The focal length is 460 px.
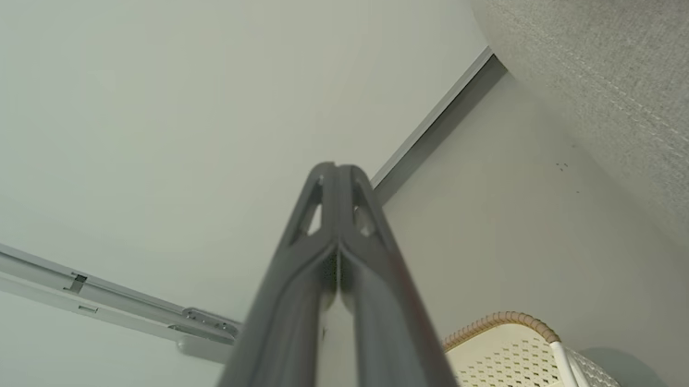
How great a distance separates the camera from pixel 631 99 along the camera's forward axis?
0.789 ft

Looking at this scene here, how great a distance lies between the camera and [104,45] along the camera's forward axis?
706 millimetres

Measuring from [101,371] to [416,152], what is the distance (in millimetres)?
753

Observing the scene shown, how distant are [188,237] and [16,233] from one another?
0.352m

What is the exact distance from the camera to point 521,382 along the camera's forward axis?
546 millimetres

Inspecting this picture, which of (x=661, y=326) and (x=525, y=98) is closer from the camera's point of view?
(x=661, y=326)

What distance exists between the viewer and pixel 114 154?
0.833 meters

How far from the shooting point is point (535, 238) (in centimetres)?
66.0

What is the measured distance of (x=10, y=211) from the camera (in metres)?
0.881

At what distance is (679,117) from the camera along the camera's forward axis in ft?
0.696

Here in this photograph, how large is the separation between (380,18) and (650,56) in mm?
571

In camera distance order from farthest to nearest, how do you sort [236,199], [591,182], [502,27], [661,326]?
[236,199] > [591,182] > [661,326] > [502,27]

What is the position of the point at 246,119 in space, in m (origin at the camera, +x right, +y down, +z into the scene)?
(-0.182, -0.137, 0.826)

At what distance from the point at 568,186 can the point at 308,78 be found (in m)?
0.447

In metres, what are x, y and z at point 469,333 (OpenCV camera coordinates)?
(0.128, 0.144, 0.494)

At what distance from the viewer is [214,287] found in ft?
3.566

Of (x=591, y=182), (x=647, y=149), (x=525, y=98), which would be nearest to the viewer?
(x=647, y=149)

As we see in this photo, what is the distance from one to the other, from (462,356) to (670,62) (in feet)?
1.277

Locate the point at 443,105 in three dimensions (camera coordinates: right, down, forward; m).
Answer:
(0.188, -0.167, 0.859)

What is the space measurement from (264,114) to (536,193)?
47.7 centimetres

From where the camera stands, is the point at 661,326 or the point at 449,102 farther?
the point at 449,102

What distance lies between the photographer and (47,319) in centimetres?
85.1
